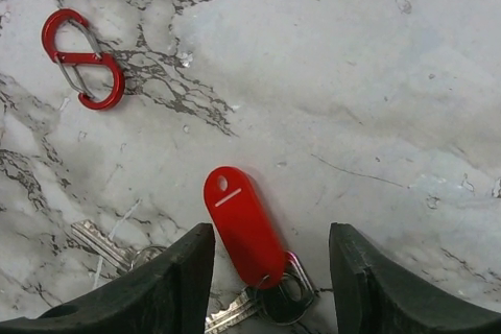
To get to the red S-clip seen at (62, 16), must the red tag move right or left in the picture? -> left
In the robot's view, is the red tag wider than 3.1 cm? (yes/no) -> no
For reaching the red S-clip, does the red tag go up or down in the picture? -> up
